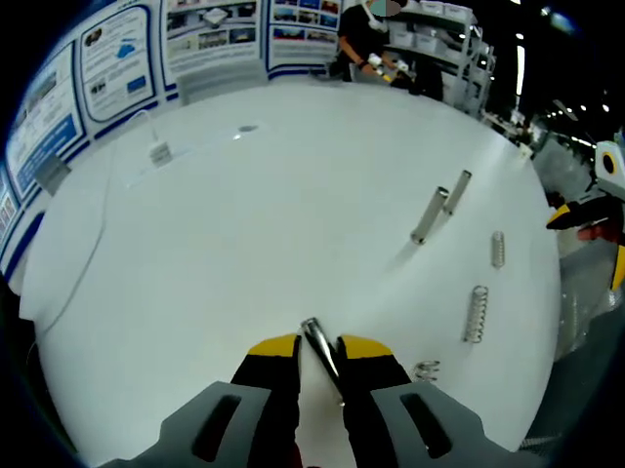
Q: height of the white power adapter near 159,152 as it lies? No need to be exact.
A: I'd say 0.04 m.
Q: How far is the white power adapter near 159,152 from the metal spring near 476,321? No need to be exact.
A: Just about 0.43 m.
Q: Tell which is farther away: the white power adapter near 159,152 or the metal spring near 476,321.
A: The white power adapter is deeper.
